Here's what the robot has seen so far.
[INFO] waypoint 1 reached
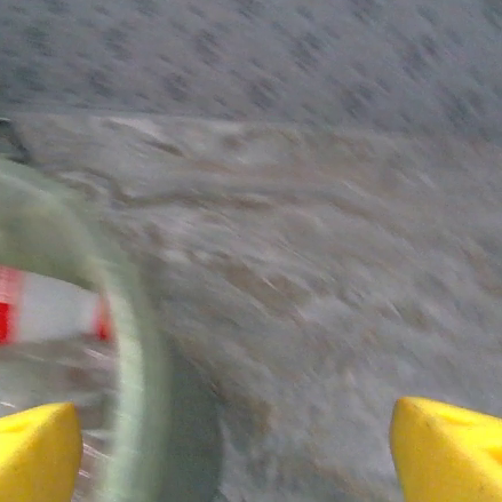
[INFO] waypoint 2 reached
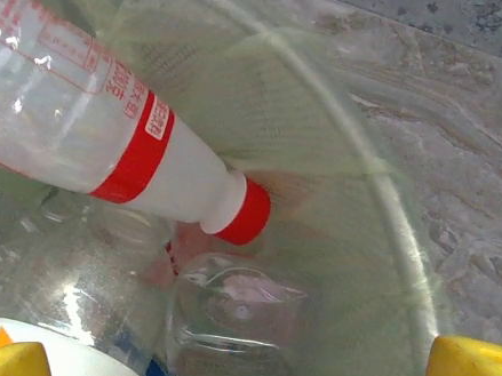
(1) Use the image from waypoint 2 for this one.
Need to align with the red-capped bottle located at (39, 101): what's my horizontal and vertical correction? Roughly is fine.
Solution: Correction is 6 cm to the left and 4 cm up.
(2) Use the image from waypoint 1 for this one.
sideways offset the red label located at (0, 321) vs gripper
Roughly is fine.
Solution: Should be 12 cm to the left.
